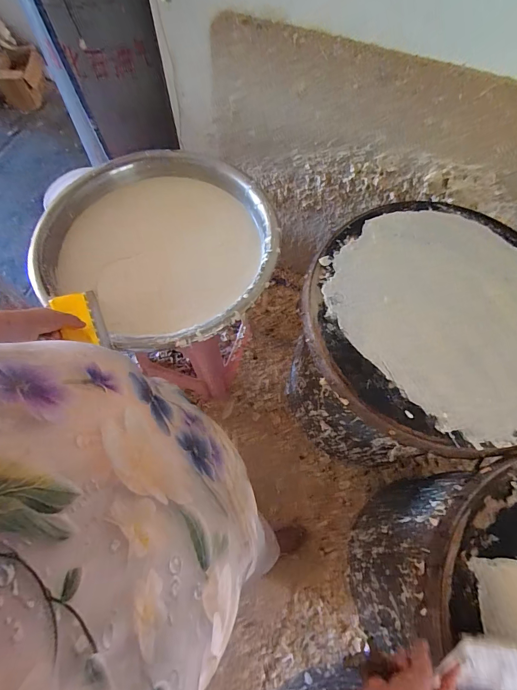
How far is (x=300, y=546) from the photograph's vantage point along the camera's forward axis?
1213 mm

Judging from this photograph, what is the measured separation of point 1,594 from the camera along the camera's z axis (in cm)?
16.3

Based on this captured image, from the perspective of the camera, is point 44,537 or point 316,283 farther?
point 316,283

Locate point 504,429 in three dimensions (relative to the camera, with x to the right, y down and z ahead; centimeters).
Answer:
(46.1, 15.8, 67.8)

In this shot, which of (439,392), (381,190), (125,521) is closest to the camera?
(125,521)

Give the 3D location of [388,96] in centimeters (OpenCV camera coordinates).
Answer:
(32.3, -61.8, 90.1)

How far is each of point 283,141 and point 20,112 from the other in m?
1.48

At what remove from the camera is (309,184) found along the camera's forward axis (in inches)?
47.64

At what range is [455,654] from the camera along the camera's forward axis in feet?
1.56

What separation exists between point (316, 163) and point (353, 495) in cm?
110.7

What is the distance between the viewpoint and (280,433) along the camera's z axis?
135.2 centimetres

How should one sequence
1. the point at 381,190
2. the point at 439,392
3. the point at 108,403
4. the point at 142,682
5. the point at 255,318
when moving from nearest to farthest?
the point at 142,682 → the point at 108,403 → the point at 439,392 → the point at 381,190 → the point at 255,318

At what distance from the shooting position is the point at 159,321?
89.2 centimetres

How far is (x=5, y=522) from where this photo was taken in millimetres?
182

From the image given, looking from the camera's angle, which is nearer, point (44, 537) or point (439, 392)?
point (44, 537)

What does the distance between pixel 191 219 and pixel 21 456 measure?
82.3cm

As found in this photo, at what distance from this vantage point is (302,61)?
2.969 ft

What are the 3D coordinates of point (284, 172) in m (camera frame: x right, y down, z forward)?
(0.088, -0.572, 1.199)

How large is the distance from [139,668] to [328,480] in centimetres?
118.4

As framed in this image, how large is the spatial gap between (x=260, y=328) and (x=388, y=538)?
889 millimetres

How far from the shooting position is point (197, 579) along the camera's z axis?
0.26 m

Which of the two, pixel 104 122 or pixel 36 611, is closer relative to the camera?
pixel 36 611

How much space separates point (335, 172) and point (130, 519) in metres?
1.16
